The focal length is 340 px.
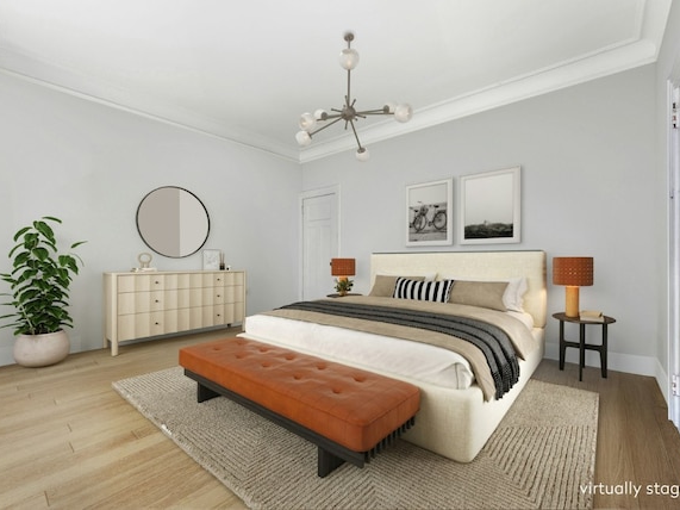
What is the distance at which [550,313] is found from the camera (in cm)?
356

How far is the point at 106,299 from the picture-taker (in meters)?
3.83

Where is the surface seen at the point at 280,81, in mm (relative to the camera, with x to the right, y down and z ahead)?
(-661, -1906, 3713)

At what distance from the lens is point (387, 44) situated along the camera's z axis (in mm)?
3096

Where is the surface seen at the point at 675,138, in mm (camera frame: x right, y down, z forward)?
(2307, -800, 2412)

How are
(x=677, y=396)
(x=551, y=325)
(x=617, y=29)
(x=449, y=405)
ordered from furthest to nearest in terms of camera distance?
(x=551, y=325)
(x=617, y=29)
(x=677, y=396)
(x=449, y=405)

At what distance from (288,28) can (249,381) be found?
2791 mm

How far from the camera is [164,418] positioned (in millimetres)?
2149

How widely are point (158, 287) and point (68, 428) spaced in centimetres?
208

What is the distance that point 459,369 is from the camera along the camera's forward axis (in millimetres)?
1838

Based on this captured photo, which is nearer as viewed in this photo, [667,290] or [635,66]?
[667,290]

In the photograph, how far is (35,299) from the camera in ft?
10.4

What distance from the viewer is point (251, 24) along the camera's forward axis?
9.18 feet

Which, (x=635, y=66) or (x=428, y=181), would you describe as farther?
(x=428, y=181)

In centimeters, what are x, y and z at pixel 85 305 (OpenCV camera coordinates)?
(-287, 57, 372)

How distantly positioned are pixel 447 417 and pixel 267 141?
489 cm

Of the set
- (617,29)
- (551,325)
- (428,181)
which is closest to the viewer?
(617,29)

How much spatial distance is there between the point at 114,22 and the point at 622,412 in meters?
4.82

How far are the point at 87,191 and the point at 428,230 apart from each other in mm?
4072

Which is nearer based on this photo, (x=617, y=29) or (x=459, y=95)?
(x=617, y=29)

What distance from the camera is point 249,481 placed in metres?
1.57

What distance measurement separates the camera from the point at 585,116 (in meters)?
3.42

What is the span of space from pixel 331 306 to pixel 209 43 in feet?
8.68
